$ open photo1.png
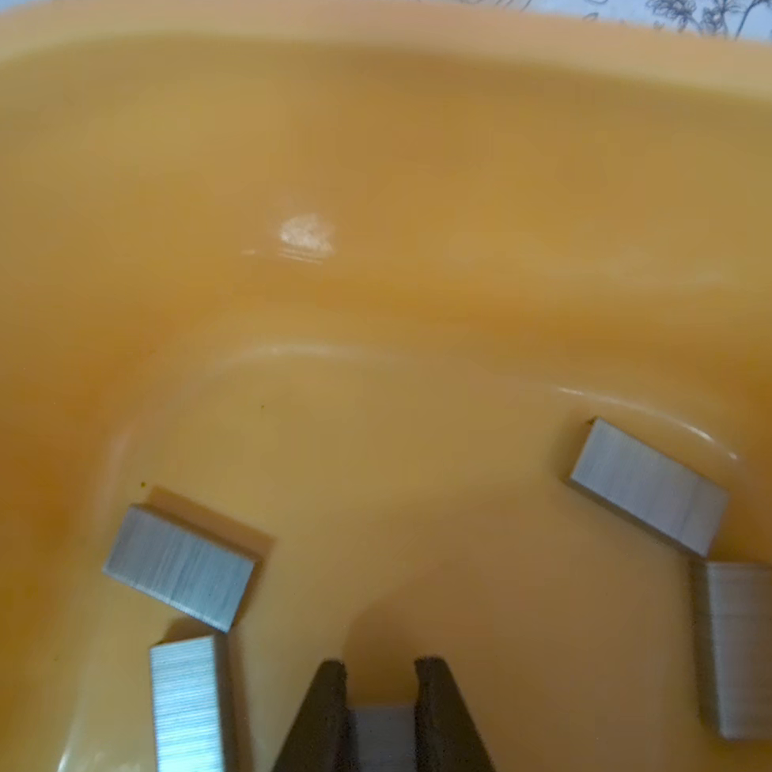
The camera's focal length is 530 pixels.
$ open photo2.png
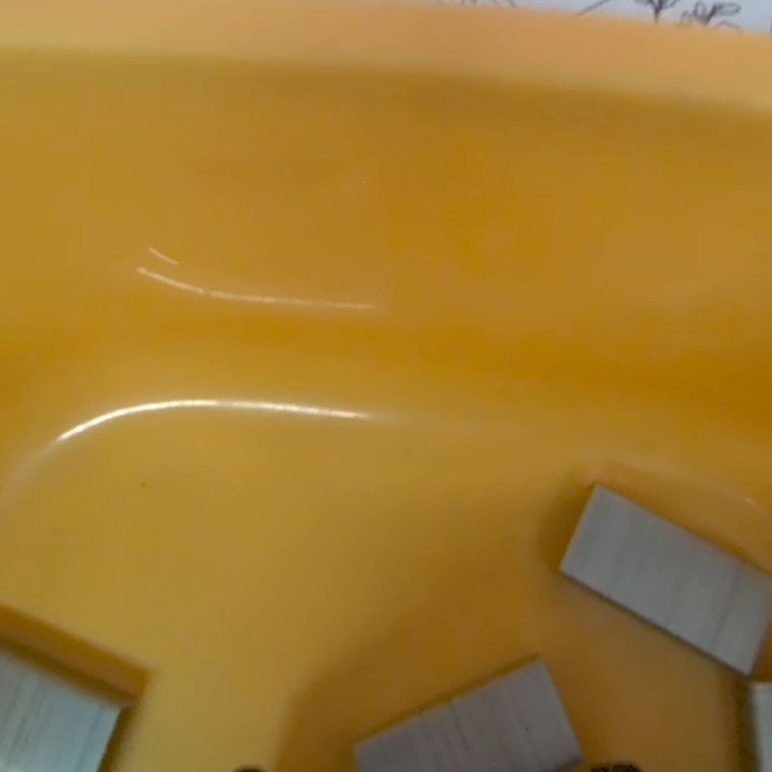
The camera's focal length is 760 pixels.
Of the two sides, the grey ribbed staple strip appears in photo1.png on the left.
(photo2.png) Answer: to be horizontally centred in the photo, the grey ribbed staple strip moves left.
